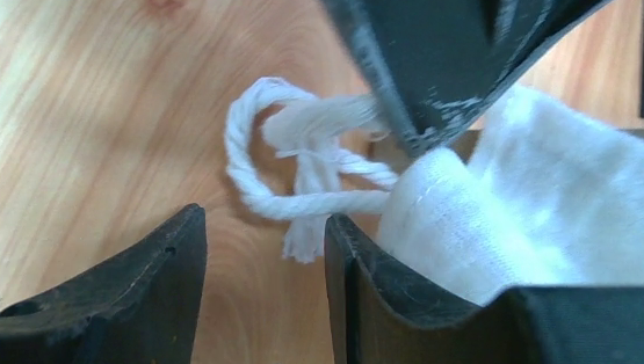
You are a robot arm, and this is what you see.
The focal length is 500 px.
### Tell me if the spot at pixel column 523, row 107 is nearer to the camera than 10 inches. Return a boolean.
True

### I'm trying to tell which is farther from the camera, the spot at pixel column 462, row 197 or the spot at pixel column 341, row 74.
The spot at pixel column 341, row 74.

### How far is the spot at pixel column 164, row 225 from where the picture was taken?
Approx. 5.0 inches.

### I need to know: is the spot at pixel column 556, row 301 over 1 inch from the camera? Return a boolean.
True

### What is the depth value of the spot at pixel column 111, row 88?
Approx. 5.3 inches.

